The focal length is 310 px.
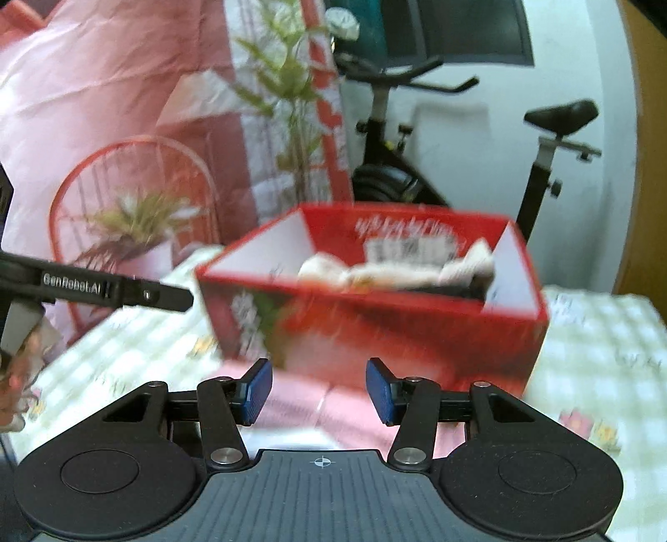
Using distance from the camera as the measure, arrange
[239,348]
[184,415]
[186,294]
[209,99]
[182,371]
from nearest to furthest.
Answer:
[184,415] < [186,294] < [239,348] < [182,371] < [209,99]

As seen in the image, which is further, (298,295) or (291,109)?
(291,109)

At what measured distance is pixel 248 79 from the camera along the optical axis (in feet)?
2.15

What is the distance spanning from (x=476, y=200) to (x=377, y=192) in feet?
1.40

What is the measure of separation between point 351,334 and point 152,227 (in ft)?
1.86

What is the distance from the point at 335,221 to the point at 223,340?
0.23 meters

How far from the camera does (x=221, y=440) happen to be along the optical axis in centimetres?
6.2

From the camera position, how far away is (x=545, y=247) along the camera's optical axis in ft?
3.26

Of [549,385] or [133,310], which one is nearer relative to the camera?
[549,385]

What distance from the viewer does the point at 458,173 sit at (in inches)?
43.89

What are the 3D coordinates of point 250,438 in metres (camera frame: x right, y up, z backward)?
(-0.063, -0.135, -0.258)

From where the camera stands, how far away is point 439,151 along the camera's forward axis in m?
1.13

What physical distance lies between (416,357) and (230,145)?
69.0 cm

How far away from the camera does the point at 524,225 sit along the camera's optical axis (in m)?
0.79

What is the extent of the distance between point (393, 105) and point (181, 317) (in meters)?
1.24

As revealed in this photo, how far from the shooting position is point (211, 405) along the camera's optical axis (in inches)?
3.11

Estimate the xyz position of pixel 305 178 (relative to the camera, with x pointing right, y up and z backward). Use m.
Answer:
(-0.043, 0.342, -0.900)

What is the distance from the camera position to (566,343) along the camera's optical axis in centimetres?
29.7

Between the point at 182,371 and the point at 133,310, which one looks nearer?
the point at 182,371

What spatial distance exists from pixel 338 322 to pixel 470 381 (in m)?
0.11

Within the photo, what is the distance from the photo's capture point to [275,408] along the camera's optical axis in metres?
0.27

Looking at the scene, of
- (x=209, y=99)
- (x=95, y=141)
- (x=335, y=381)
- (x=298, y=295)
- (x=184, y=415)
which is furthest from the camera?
(x=209, y=99)

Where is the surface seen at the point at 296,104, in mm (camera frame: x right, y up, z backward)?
(-69, 544, -788)
